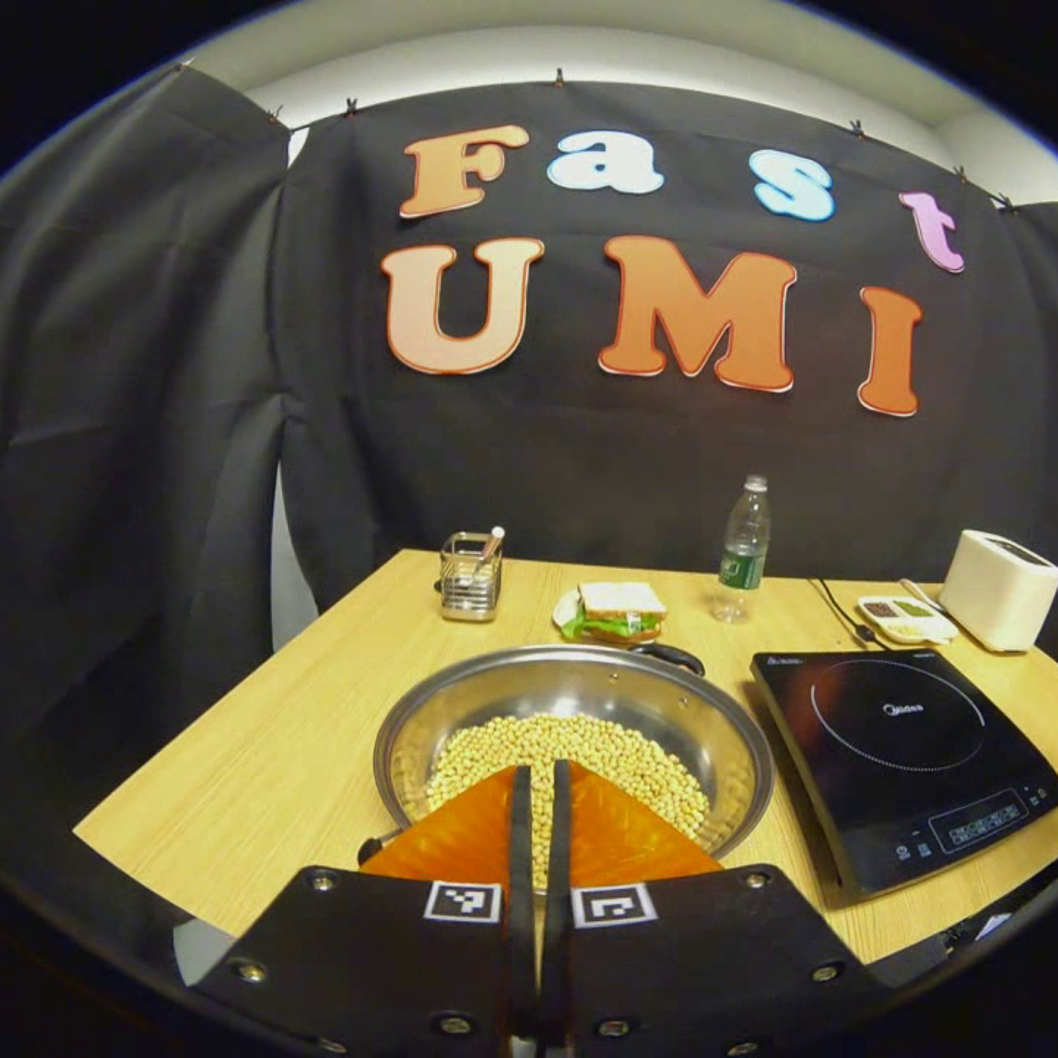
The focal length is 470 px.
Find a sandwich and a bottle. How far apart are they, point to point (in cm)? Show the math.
Sandwich: pixel (617, 612), depth ≈ 58.6 cm
Bottle: pixel (748, 526), depth ≈ 60.0 cm
Gap across the image ≈ 22.5 cm
Depth gap = 60.0 - 58.6 = 1.4 cm
Distance = √(gap across the image² + depth gap²) = √(22.5² + 1.4²) = 22.5 cm
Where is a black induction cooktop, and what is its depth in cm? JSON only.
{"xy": [892, 795], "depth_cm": 22.3}
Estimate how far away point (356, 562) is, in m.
0.99
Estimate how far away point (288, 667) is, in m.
0.46
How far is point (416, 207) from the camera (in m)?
0.70
